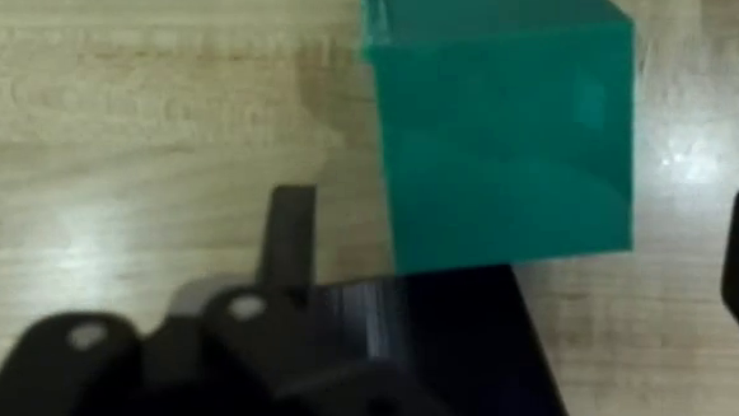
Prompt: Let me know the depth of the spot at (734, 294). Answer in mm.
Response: Its depth is about 168 mm.

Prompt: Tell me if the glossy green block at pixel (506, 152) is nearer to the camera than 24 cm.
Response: yep

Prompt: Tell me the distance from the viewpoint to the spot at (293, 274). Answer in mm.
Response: Maybe 130 mm.

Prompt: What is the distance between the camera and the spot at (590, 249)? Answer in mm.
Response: It's about 171 mm away.

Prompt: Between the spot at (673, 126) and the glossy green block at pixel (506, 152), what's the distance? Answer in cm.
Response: The distance is about 6.5 cm.

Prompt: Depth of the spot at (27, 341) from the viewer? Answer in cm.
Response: Looks like 11.0 cm.

